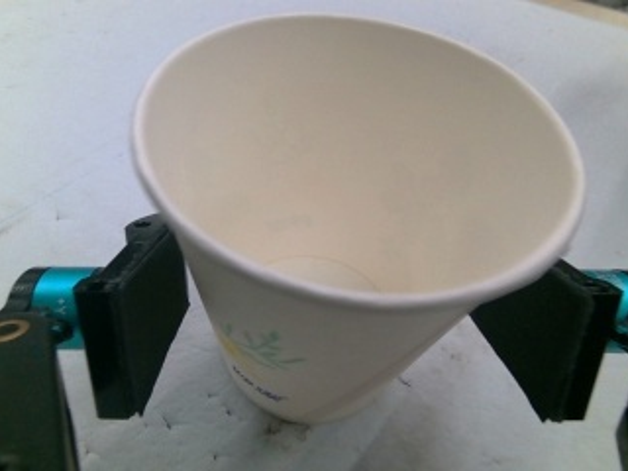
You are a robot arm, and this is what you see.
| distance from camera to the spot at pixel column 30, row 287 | 7.1 centimetres |
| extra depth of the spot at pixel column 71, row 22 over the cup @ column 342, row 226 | 15.5 centimetres |
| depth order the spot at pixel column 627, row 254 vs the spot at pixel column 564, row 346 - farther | the spot at pixel column 627, row 254 |
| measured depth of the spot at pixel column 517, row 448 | 11.8 centimetres |
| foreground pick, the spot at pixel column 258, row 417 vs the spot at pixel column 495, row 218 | the spot at pixel column 495, row 218 |
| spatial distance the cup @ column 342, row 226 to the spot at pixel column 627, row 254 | 13.4 centimetres |
